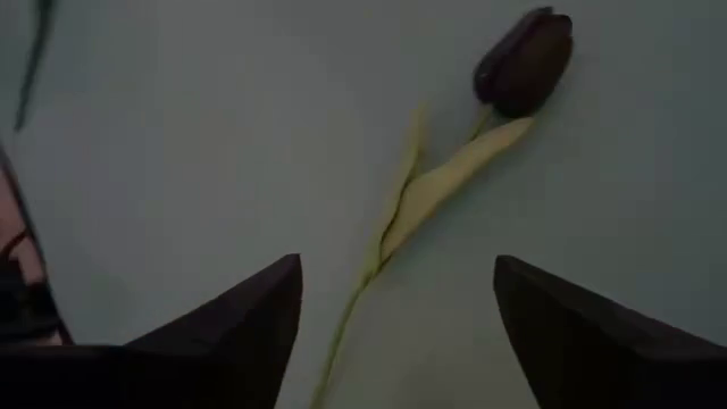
[INFO] distance from the surface at (579, 236) to the dark tulip at (525, 59): 0.080 meters
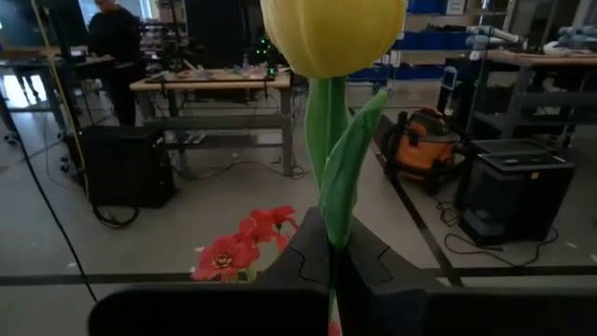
[INFO] distance from the bloom at (331, 33) to the surface at (534, 126): 3.723 meters
